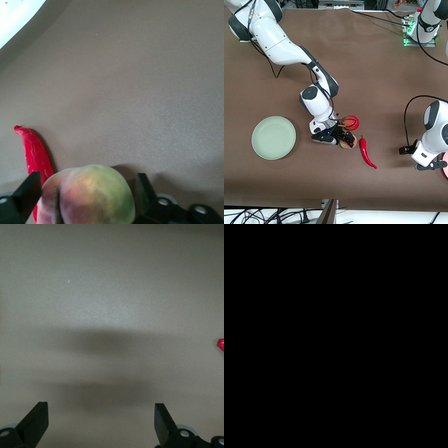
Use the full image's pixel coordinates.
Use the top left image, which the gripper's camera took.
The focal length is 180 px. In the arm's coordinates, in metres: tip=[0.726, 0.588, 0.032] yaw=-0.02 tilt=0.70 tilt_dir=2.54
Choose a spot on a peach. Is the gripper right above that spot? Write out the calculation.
Peach: pixel (92, 195)
Where the gripper would land: (91, 178)
Error right in the picture ≈ 0.020 m
Error up in the picture ≈ -0.009 m
Picture right, in the arm's axes = (cos(yaw), sin(yaw)) = (cos(-0.02), sin(-0.02)) = (1.000, -0.020)
Picture up, in the arm's axes = (-sin(yaw), cos(yaw)) = (0.020, 1.000)
Move = error right × picture right + error up × picture up = 0.020 × (1.000, -0.020) + (-0.009) × (0.020, 1.000) = (0.020, -0.009) m
Target = tip + move = (0.726, 0.588) + (0.020, -0.009) = (0.746, 0.579) m
Distance to move = √(0.020² + (-0.009)²) = 0.022 m
Lined up (within 0.02 m)? 0.022 ≥ 0.02, so no
